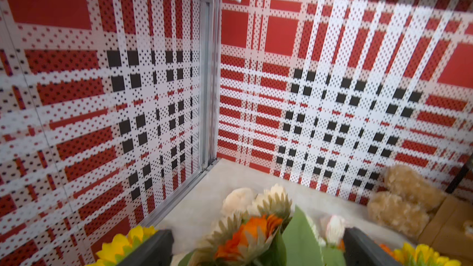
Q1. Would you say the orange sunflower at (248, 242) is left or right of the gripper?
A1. It's left for the orange sunflower at (248, 242).

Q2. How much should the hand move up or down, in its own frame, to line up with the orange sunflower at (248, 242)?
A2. The gripper should go 14.1 centimetres down.

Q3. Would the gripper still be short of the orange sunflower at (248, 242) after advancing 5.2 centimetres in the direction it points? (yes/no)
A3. yes

